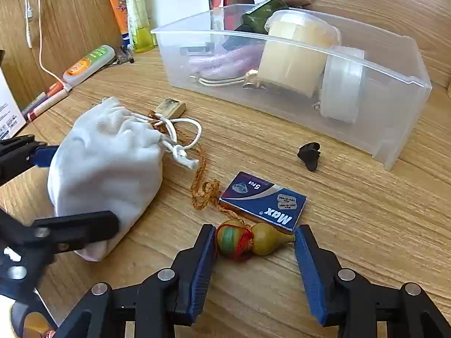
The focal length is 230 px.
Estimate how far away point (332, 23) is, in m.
0.23
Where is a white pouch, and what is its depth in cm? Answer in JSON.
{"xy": [108, 170], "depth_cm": 10.7}
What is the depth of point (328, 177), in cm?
15.6
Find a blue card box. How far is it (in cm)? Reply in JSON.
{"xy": [263, 201], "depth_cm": 13.3}
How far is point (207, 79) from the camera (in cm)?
20.7
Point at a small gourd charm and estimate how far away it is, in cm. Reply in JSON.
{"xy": [253, 240], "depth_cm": 11.2}
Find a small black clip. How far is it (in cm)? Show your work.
Pixel: (309, 154)
Opposite edges: (305, 166), (311, 142)
Apparent size = √((311 - 305)² + (166 - 142)²) = 25 px
Real size ≈ 1.8 cm
Depth = focal length × real size / apparent size = 230 × 1.8 / 25 = 16.6 cm
